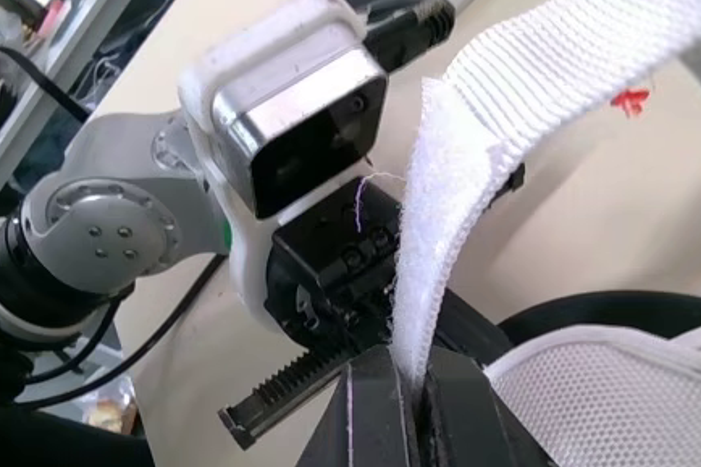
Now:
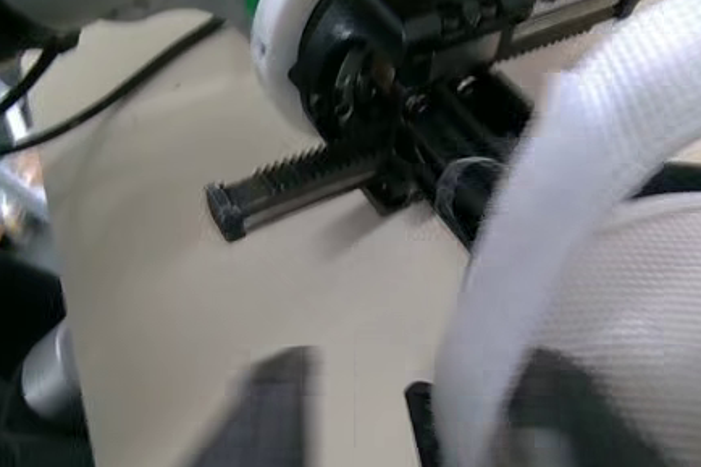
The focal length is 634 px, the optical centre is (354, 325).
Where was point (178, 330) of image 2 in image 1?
out of view
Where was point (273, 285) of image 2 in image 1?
hidden
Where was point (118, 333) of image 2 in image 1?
out of view
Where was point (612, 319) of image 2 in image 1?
out of view
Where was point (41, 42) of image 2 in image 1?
[106, 304]
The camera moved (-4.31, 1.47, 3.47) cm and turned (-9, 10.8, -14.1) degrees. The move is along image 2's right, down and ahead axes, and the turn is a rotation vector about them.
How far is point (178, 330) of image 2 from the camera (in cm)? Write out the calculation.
In image 1: out of view, so can't triangulate
Depth ≈ 22.3 cm
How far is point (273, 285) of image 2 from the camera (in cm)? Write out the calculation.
In image 1: hidden, so can't triangulate
Depth ≈ 21.2 cm
